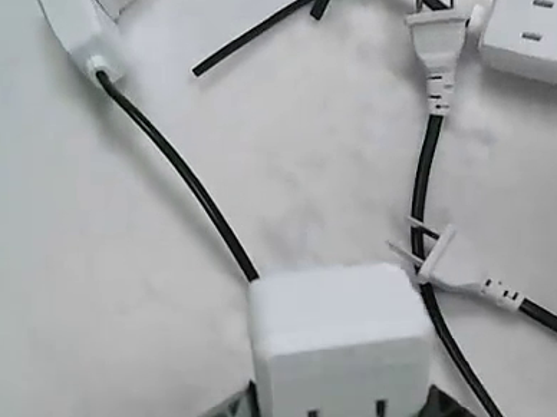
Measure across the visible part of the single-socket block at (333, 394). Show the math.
Real size ≈ 3.0 cm
Edges: (261, 402), (429, 385)
Size in pixels = √((429 - 261)² + (402 - 385)²) = 169 px
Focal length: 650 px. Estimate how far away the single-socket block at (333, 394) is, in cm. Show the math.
Depth = focal length × real size / size in pixels = 650 × 3.0 / 169 = 11.5 cm
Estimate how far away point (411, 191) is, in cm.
24.2
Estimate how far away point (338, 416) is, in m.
0.118
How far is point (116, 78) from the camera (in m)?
0.267
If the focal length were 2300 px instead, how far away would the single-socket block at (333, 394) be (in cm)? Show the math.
Depth = focal length × real size / size in pixels = 2300 × 3.0 / 169 = 40.8 cm
